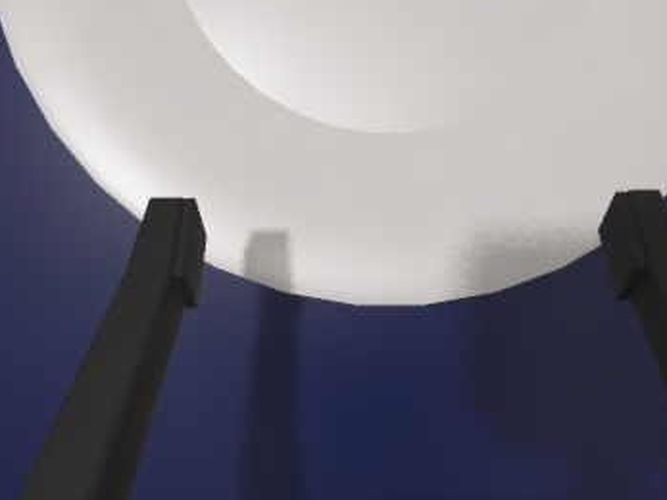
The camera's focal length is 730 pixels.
please estimate depth for pixel (110, 79)
About 20.0 centimeters
How far is pixel (60, 129) from where the picture was taken?
About 19.8 centimeters
Estimate the distance from the camera to pixel (260, 106).
About 20.7 centimeters
depth from camera for pixel (666, 131)
About 19.8 centimeters
How far is pixel (220, 87) from where the picture was taken?
About 20.6 centimeters
For the log: distance between pixel (220, 87) and pixel (60, 129)?
About 4.4 centimeters
For this image, determine the depth of pixel (443, 347).
About 21.8 centimeters
